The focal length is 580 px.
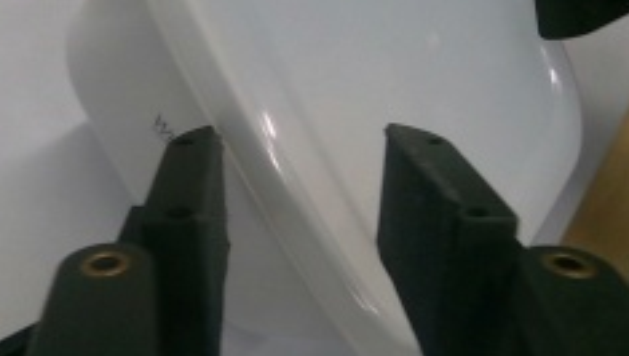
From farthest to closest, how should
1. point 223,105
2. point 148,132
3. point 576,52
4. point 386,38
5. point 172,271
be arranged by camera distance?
point 576,52, point 386,38, point 148,132, point 223,105, point 172,271

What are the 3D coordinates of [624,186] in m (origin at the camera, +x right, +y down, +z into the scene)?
(0.154, 0.004, 0.303)

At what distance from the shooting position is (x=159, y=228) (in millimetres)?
77

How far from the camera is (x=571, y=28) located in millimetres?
182

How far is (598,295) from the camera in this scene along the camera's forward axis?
69 mm

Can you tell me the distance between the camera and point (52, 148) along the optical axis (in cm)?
16.1

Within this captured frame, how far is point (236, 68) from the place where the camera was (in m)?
0.108

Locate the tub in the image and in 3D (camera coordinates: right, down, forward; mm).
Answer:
[341,30], at (7, -38, 152)

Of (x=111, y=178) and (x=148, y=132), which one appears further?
(x=111, y=178)

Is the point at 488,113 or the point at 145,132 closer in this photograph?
the point at 145,132

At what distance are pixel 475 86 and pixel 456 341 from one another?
0.118 metres

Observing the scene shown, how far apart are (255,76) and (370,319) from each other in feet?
0.171

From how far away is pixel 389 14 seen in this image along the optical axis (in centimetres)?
16.9

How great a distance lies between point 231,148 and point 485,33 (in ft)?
0.388

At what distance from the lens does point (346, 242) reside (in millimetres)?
114

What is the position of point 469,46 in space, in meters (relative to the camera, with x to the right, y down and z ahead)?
(0.048, -0.041, 0.188)

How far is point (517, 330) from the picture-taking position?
7.3cm

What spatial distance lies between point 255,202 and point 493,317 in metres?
0.050
